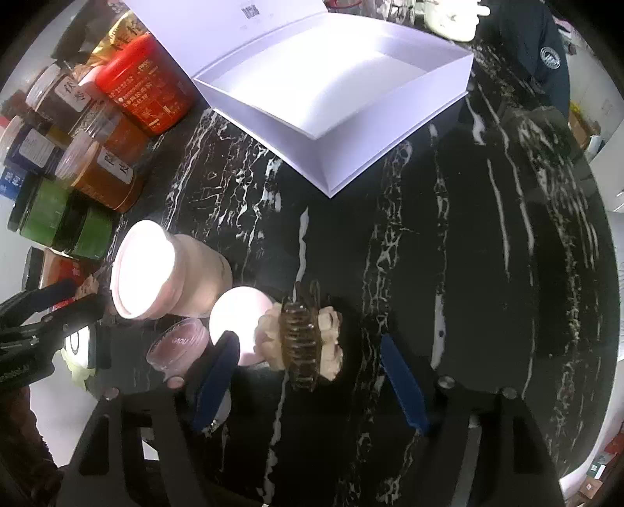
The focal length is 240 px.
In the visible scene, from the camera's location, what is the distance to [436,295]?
14.2cm

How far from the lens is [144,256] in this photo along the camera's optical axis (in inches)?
4.49

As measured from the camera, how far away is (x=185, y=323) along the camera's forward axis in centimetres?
15.4

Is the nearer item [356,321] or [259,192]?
[356,321]

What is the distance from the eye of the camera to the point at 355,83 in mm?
203

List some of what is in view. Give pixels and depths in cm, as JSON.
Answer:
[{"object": "white round lid", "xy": [238, 319], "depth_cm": 14.3}]

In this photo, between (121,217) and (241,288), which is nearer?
(241,288)

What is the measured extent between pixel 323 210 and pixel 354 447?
0.172 m

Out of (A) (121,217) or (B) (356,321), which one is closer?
(B) (356,321)

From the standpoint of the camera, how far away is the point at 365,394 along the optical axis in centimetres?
13.6

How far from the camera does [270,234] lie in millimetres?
179

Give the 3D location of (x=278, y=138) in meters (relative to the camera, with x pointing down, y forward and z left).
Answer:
(-0.100, 0.162, 0.024)

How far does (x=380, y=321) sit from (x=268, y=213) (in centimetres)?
11.6

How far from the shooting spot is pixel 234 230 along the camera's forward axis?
0.188 meters

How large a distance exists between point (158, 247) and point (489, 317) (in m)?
0.212

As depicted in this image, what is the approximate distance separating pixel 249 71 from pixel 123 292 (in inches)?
11.76

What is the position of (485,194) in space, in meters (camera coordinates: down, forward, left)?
(-0.061, 0.148, -0.142)

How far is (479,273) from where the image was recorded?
0.137 meters
